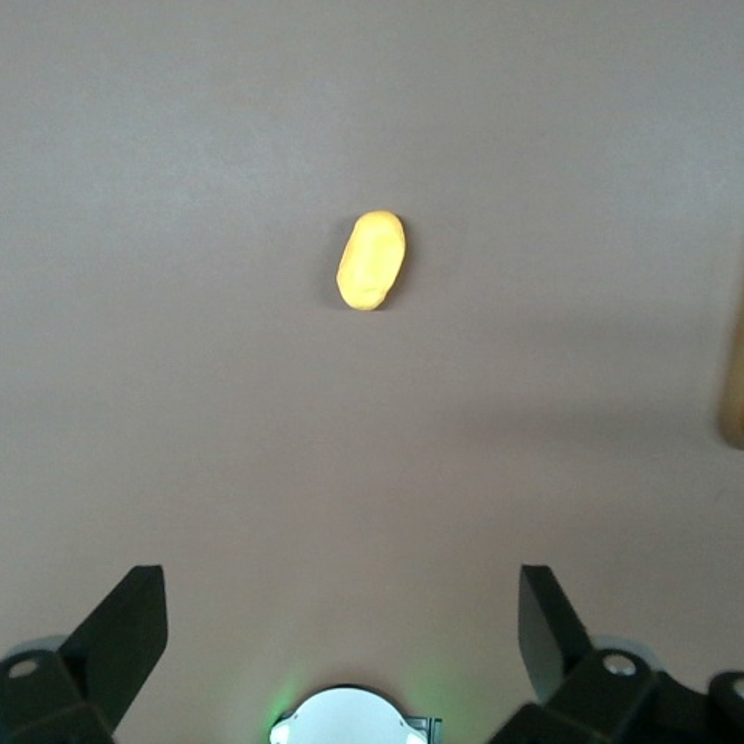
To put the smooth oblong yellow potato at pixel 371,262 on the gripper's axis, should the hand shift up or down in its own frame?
up
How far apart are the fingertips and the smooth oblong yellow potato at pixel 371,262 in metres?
approximately 0.415 m
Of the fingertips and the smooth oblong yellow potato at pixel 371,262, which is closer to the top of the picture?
the smooth oblong yellow potato at pixel 371,262
